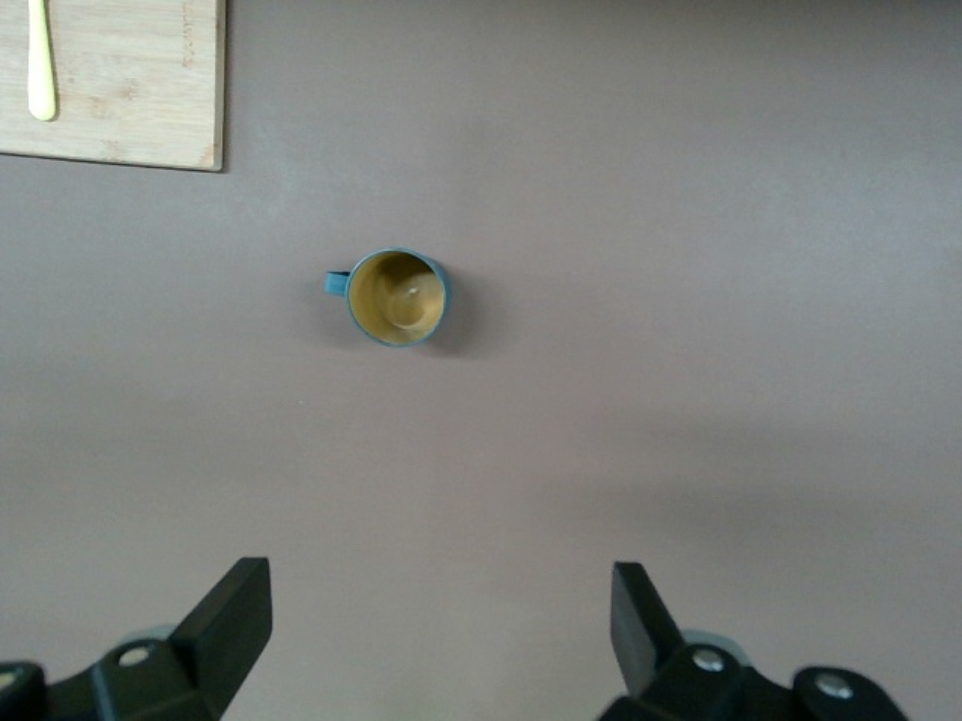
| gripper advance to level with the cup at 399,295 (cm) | 42.2 |
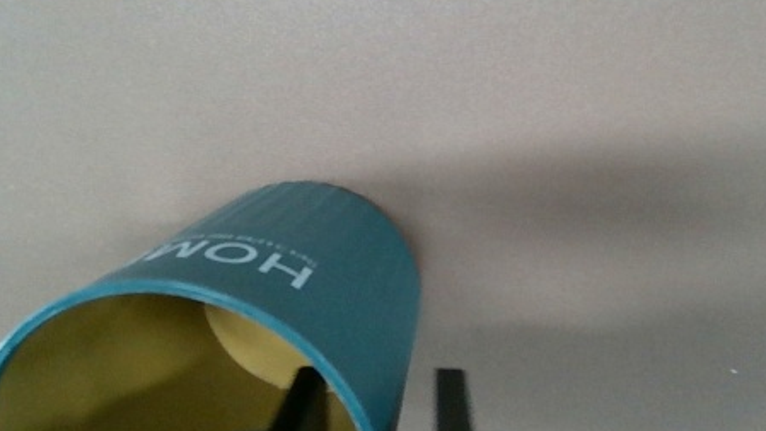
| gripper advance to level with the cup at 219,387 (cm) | 4.1 |
